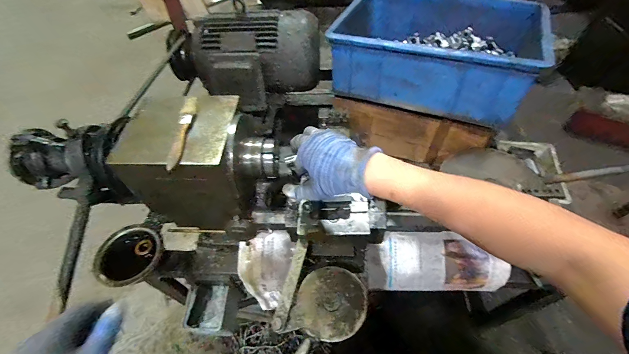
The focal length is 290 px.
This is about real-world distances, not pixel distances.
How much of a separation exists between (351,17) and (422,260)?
0.659 meters

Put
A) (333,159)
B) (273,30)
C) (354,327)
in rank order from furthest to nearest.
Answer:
1. (273,30)
2. (354,327)
3. (333,159)

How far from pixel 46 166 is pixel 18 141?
0.057 m

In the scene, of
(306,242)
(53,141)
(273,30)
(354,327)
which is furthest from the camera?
(273,30)

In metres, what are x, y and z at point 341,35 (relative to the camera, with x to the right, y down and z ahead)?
(0.053, -0.276, 0.572)

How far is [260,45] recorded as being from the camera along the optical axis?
67.8cm

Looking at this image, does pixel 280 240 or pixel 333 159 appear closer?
pixel 333 159

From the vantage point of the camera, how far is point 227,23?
0.689 m

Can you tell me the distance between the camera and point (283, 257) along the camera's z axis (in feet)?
2.079

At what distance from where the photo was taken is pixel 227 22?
690 millimetres

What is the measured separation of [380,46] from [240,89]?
320 millimetres

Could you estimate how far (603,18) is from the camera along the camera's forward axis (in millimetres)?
1689

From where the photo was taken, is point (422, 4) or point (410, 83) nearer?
point (410, 83)

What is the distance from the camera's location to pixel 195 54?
0.712 metres

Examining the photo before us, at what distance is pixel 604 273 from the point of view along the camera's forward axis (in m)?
0.232

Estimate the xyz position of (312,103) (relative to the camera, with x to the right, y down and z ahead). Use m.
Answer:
(-0.008, -0.244, 0.966)

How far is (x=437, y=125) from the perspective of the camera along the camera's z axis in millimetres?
656

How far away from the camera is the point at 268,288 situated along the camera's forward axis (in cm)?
65.4

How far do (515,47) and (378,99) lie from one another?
0.361m

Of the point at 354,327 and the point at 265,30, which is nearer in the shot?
the point at 354,327

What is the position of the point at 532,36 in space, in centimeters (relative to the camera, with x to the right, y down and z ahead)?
(49.5, -31.9, 66.3)

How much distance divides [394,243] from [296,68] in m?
0.461

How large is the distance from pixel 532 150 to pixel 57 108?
1.694m
